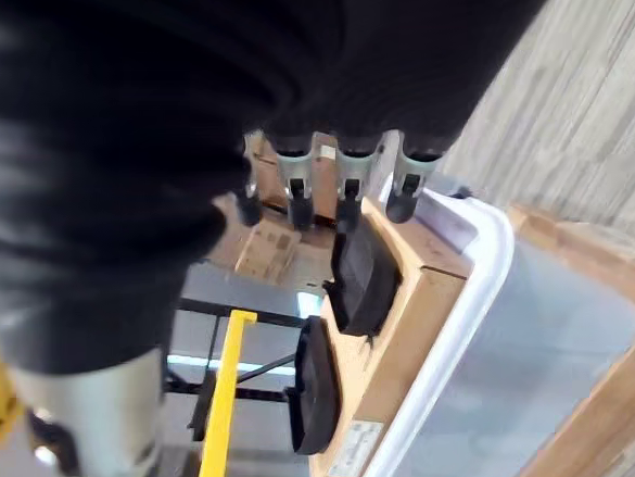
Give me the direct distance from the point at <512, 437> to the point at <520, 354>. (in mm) 171 millimeters
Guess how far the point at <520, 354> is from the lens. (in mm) 437 millimeters
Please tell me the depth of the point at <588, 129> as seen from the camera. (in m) 0.730 meters
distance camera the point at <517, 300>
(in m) 0.394 meters
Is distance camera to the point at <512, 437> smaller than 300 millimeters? no
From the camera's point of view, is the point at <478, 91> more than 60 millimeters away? yes
